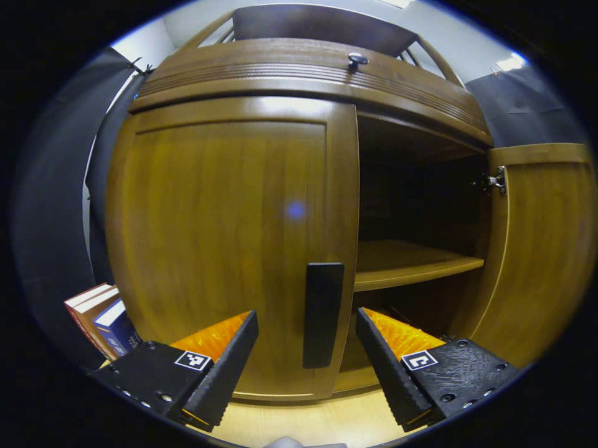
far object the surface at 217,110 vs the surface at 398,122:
The surface at 398,122.
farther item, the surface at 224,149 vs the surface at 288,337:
The surface at 288,337.
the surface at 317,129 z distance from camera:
7 inches.
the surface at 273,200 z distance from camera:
7 inches.
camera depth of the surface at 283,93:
7 inches.
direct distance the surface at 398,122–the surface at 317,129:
5 inches.
